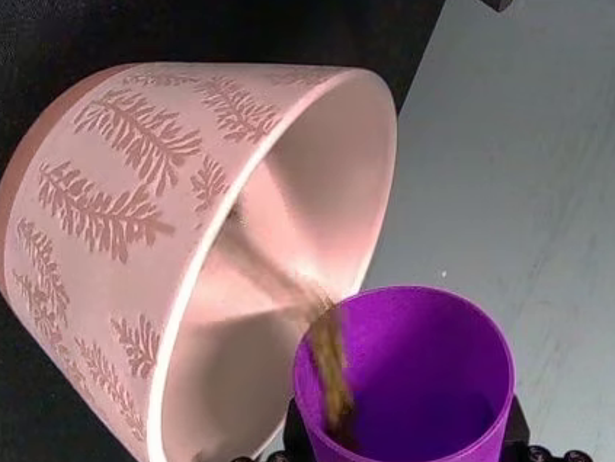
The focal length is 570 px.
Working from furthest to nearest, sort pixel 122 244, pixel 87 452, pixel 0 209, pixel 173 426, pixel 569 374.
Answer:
pixel 569 374 > pixel 87 452 > pixel 173 426 > pixel 0 209 > pixel 122 244

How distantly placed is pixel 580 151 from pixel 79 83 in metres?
0.64

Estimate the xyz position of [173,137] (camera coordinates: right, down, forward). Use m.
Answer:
(-0.030, -0.022, 0.133)

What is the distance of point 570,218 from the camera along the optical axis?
66.7 cm

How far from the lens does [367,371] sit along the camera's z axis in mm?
167

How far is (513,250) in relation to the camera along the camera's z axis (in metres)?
0.69

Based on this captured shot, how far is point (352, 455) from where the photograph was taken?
4.94 inches

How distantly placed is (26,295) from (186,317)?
3.13 inches

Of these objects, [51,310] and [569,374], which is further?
[569,374]

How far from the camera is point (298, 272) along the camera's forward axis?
0.24m

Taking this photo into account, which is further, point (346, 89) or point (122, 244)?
point (346, 89)

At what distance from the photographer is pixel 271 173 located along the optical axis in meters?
0.23

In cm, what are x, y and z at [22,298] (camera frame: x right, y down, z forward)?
(-7.4, 1.8, 15.8)

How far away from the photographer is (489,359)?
148 millimetres

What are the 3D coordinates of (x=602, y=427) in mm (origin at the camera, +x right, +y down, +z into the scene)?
(342, 229, 640)

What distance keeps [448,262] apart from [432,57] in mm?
272

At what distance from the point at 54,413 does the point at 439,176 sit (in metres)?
0.58

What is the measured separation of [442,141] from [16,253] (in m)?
0.64

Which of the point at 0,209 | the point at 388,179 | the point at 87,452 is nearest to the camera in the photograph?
the point at 0,209

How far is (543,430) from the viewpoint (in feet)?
2.17

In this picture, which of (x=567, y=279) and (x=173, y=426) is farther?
(x=567, y=279)

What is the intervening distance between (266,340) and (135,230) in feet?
0.38

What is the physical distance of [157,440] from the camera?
0.13m
